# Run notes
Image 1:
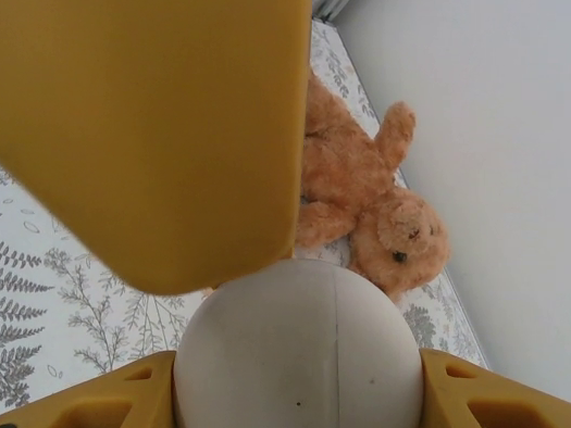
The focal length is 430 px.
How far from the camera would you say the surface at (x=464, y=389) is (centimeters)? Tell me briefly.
Approximately 7.3 cm.
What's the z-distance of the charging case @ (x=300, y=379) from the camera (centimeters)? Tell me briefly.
Somewhere near 7.5 cm.
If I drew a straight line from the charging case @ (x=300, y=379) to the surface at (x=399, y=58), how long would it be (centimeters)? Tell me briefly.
Looks like 76.5 cm.
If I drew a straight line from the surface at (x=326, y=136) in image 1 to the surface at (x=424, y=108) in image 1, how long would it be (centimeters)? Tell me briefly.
Straight line: 30.7 cm.
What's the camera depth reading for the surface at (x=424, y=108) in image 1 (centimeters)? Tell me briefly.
About 70.9 cm from the camera.
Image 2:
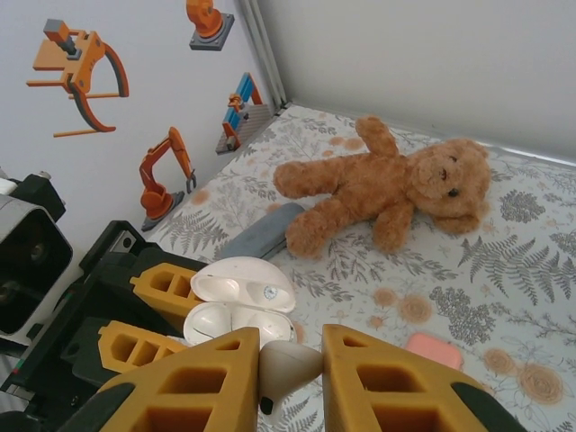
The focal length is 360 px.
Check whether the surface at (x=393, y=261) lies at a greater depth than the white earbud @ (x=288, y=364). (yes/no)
yes
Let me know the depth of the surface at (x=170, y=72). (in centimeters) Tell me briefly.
Somewhere near 69.8 cm.
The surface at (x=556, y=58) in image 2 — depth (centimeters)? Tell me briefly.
50.4 cm.
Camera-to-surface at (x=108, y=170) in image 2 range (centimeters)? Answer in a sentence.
The depth is 67.3 cm.
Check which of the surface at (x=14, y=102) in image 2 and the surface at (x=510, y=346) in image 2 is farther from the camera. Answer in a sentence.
The surface at (x=14, y=102) in image 2 is farther.
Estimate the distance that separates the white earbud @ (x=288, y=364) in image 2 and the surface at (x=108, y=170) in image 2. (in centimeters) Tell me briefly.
Roughly 68.8 cm in a straight line.
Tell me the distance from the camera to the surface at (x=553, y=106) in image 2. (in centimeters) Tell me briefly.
Approximately 55.1 cm.
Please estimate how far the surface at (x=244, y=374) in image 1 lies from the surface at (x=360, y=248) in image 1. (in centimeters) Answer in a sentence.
That's roughly 41.7 cm.
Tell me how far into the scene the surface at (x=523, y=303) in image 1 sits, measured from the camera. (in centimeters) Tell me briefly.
Roughly 58.3 cm from the viewpoint.
